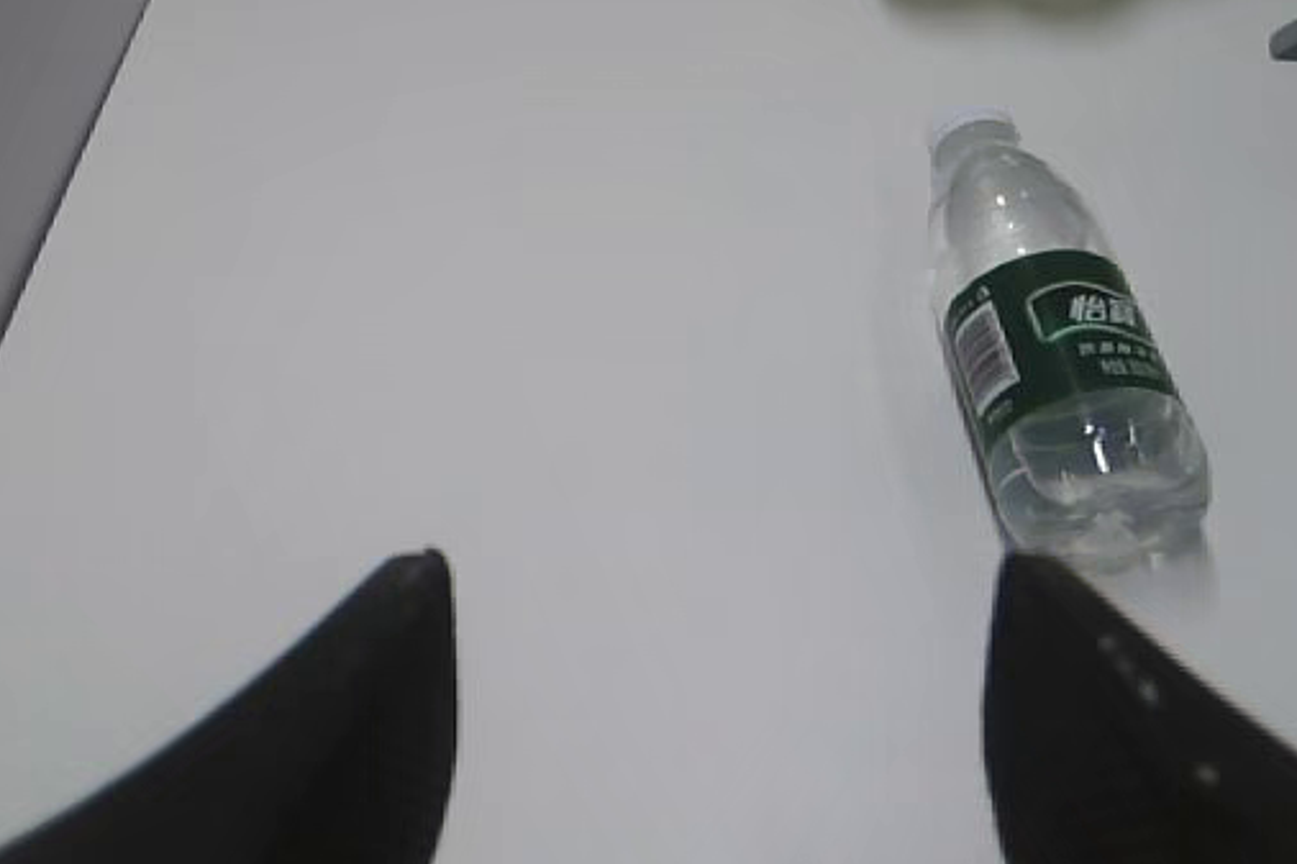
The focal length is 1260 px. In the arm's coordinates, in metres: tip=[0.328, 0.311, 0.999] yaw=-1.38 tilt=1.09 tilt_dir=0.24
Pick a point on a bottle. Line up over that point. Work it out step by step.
Bottle: at (1082, 429)
Spot straight below the gripper: below the image
Offset right in the image ≈ 0.088 m
Offset up in the image ≈ 0.156 m
Image right, in the arm's axes = (cos(yaw), sin(yaw)) = (cos(-1.38), sin(-1.38)) = (0.190, -0.982)
Image up, in the arm's axes = (-sin(yaw), cos(yaw)) = (0.982, 0.190)
Move = offset right * image right + offset up * image up = 0.088 * (0.190, -0.982) + 0.156 * (0.982, 0.190) = (0.170, -0.057) m
Goal = tip + move = (0.328, 0.311) + (0.170, -0.057) = (0.498, 0.254) m
Distance to move = sqrt(0.170^2 + (-0.057)^2) = 0.179 m
Already lined up (within 0.02 m)? 0.179 >= 0.02, so no
